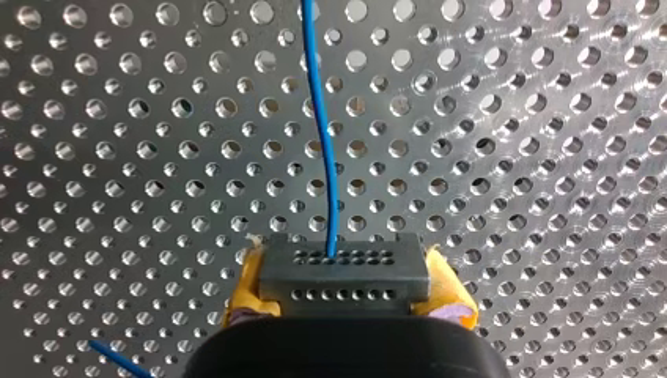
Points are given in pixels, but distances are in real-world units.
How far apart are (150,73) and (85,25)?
0.104 ft

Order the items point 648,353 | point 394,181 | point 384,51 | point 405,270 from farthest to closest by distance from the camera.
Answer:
point 648,353 > point 394,181 > point 384,51 > point 405,270

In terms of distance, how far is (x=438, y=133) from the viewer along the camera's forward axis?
222 mm

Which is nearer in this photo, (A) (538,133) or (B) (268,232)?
(A) (538,133)

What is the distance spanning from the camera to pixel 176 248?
0.821 ft

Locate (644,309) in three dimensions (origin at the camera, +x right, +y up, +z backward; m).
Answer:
(0.170, -0.059, -0.262)

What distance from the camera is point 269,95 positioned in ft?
0.71

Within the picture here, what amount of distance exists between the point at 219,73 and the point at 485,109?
122 mm

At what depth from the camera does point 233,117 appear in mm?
220

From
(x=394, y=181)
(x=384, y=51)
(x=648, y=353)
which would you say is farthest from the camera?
(x=648, y=353)

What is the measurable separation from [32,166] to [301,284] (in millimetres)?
188

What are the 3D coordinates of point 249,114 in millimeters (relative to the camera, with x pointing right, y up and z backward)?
(-40, 41, -219)

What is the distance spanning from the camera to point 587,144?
22.3 centimetres

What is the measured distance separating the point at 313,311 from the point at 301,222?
0.13m

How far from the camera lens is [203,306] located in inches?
10.47

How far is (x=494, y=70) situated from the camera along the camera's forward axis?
209mm

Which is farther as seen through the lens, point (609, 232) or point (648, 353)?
point (648, 353)

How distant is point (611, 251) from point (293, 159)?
0.17 metres

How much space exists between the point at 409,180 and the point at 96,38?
0.507ft

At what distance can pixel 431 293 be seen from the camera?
11.2 centimetres

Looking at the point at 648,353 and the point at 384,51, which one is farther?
the point at 648,353

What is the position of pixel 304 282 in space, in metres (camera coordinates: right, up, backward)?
(-0.007, -0.019, -0.112)

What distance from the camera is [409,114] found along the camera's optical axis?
0.715 feet
